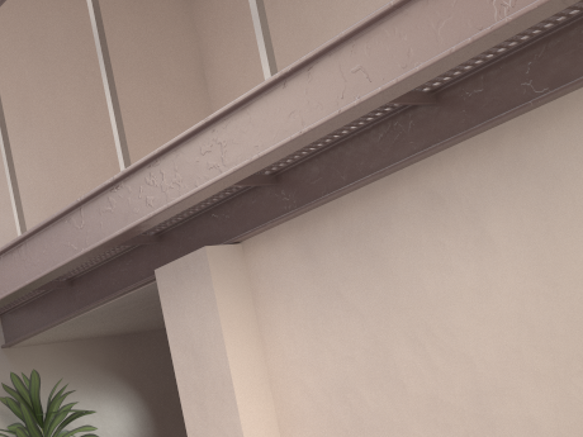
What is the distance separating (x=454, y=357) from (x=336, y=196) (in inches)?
30.7

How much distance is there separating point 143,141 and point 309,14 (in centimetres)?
132

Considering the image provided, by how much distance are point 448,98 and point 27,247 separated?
74.2 inches

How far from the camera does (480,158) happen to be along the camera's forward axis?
12.6ft

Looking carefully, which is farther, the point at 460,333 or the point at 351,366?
the point at 351,366

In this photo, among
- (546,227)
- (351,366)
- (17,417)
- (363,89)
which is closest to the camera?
(363,89)

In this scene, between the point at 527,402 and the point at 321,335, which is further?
the point at 321,335

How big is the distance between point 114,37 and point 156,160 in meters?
3.82

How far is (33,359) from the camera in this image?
6.61 m

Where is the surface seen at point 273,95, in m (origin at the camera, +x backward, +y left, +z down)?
(-3.52, 0.06, -0.35)

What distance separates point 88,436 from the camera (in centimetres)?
612

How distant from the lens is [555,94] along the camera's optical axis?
3.56m

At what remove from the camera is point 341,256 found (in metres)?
4.35

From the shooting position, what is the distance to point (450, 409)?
3951 mm

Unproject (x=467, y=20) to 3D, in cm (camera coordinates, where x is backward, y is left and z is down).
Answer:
(-295, -42, -47)

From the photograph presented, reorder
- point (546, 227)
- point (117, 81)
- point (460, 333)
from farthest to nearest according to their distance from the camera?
1. point (117, 81)
2. point (460, 333)
3. point (546, 227)

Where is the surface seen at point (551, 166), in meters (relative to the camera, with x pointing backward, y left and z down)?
(-3.63, -0.79, -0.15)

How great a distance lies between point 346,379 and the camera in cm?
435

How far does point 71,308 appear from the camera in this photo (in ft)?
19.4

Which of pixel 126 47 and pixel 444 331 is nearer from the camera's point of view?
pixel 444 331

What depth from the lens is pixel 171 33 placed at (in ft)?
26.0

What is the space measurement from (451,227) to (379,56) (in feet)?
3.08

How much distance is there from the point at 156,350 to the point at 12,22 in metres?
2.17
